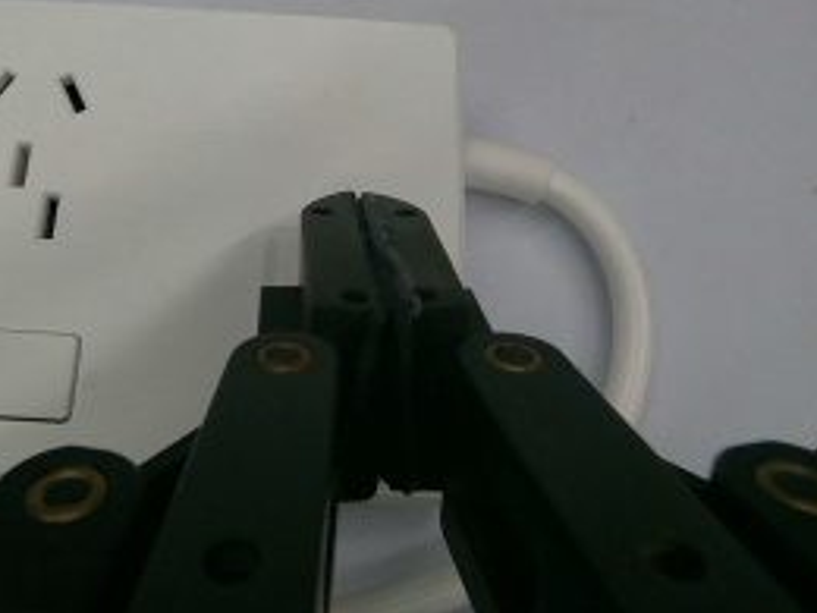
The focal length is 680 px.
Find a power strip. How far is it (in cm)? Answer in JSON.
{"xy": [39, 187], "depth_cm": 11.6}
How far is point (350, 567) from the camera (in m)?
0.12
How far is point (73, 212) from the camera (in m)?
0.12
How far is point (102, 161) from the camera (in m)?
0.12
